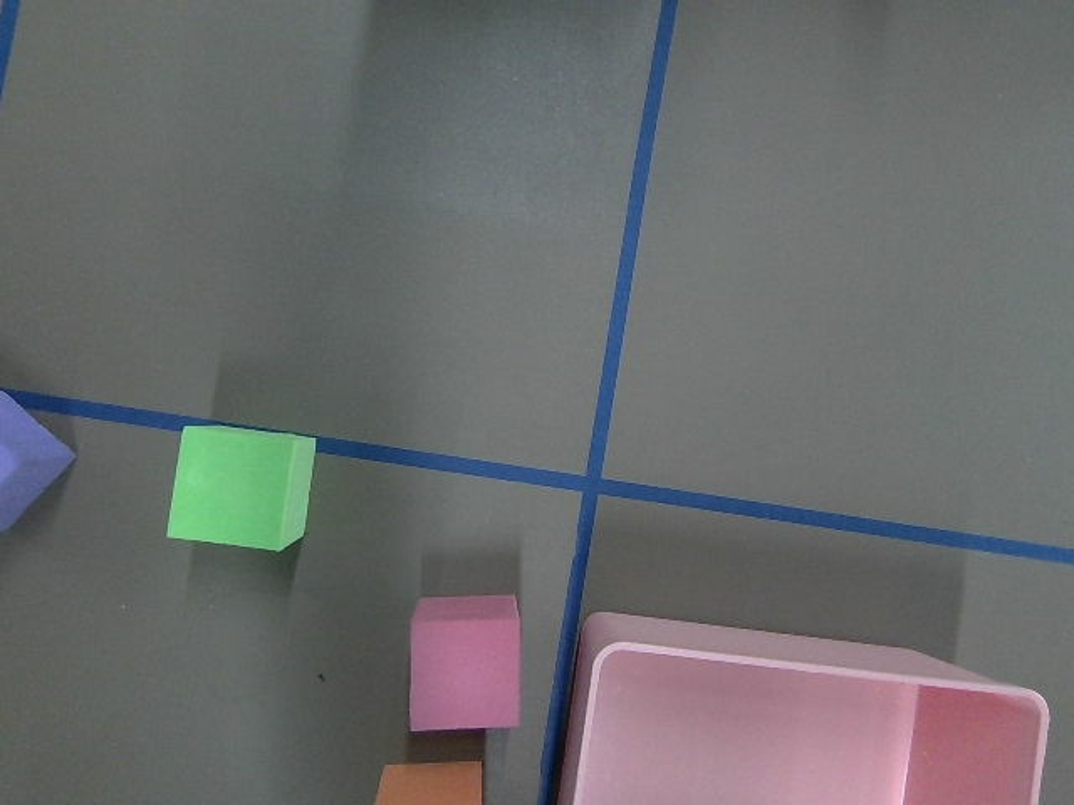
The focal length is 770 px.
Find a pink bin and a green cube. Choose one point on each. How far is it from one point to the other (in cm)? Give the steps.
Pink bin: at (692, 713), depth ≈ 49.2 cm
Green cube: at (240, 493), depth ≈ 41.6 cm
Gap in the image plane ≈ 29.8 cm
Depth gap = 49.2 - 41.6 = 7.6 cm
Distance = √(gap in the image plane² + depth gap²) = √(29.8² + 7.6²) = 30.8 cm
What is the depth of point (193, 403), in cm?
47.4
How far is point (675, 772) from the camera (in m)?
0.490
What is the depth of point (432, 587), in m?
0.482
